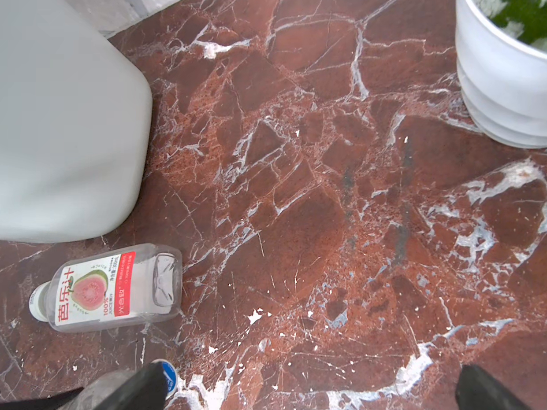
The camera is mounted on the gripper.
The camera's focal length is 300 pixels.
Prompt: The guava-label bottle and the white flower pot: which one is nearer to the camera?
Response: the white flower pot

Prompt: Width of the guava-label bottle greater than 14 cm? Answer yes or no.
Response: no

